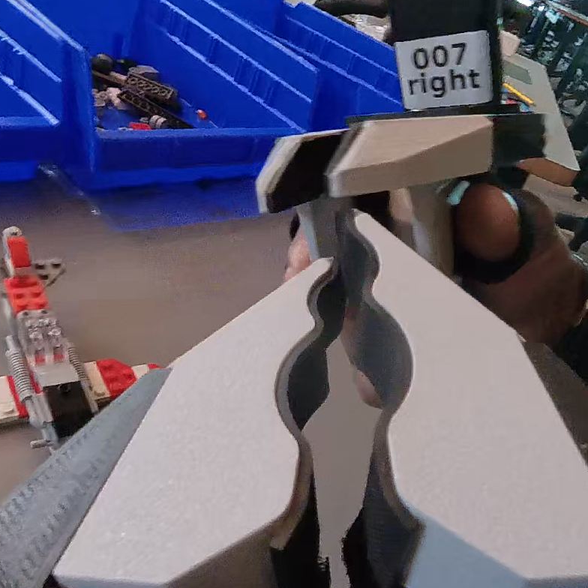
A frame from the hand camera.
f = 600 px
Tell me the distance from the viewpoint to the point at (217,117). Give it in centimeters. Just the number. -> 62.0
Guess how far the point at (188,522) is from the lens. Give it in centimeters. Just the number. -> 7.1
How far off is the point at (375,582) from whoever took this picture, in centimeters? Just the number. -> 25.1
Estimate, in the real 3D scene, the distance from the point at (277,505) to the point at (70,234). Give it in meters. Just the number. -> 0.371
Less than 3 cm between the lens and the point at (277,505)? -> nope
